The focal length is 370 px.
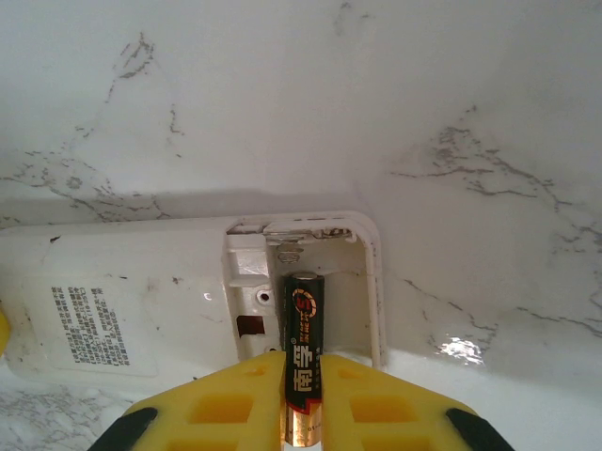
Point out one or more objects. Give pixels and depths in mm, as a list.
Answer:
- battery (303, 315): 91 mm
- remote (142, 283): 98 mm

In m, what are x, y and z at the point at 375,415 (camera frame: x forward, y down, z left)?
(0.071, 0.036, -0.014)

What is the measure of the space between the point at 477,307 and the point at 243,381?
0.200 feet

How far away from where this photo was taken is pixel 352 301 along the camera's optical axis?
102 millimetres

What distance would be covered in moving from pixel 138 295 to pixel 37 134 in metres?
0.06

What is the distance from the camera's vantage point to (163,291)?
0.10 meters

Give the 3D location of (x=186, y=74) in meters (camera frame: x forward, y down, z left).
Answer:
(0.097, -0.041, 0.030)

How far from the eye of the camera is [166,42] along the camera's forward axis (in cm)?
9.6

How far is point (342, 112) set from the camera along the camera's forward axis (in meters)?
0.09

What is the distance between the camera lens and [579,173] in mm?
80

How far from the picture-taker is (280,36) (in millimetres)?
88

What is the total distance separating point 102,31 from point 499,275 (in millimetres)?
122

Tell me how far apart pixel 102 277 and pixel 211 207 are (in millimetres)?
35

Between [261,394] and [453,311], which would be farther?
[453,311]

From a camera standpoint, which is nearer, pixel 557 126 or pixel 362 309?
pixel 557 126

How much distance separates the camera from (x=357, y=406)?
0.07 metres

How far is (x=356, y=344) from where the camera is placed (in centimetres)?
10.5

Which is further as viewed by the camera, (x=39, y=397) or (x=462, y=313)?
(x=39, y=397)
